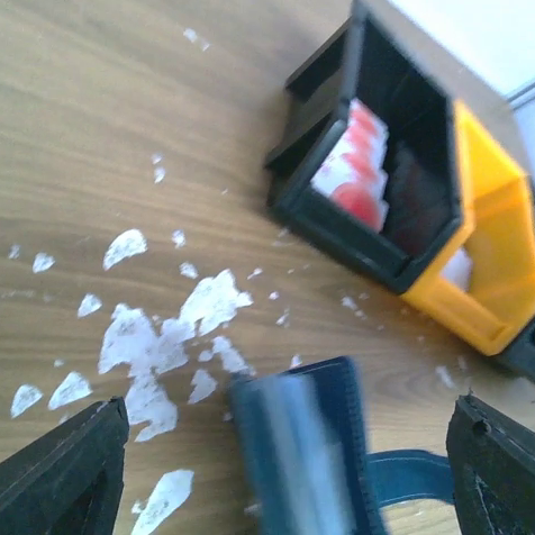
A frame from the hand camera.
**In the picture, would the black tray box located at x=419, y=108 be moved right or left to get to the card holder located at x=313, y=446?**
left

**Considering only the image's vertical axis, to reach the card holder located at x=313, y=446, which way does the black tray box located at x=419, y=108 need to move?**
down

**Can you tell whether the card holder located at x=313, y=446 is farther from the camera or closer to it than the black tray box located at x=419, y=108?**
closer

